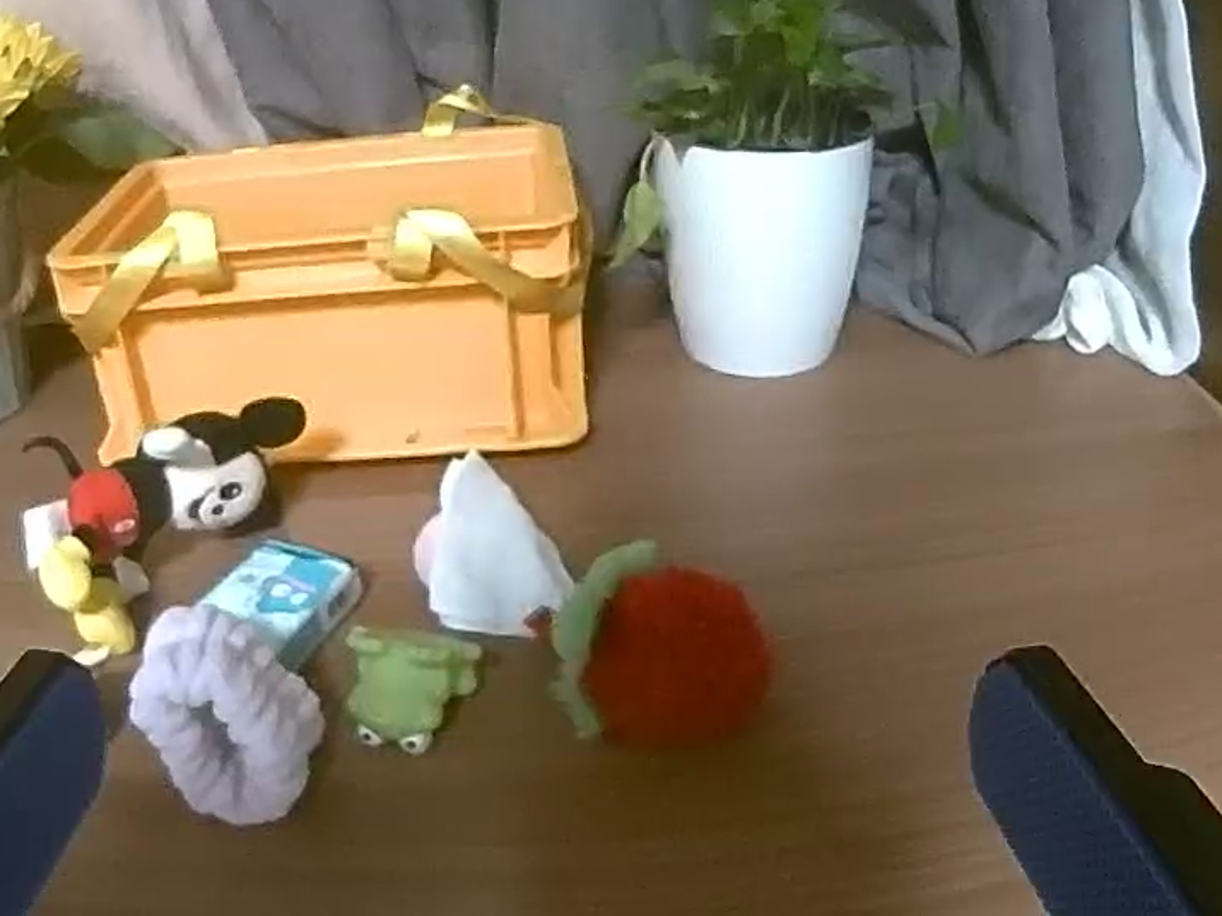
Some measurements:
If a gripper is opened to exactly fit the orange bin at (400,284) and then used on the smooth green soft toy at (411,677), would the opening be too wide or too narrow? Too wide
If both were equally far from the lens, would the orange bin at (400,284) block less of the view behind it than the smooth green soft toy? No
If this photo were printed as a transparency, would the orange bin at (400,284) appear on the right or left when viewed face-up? Left
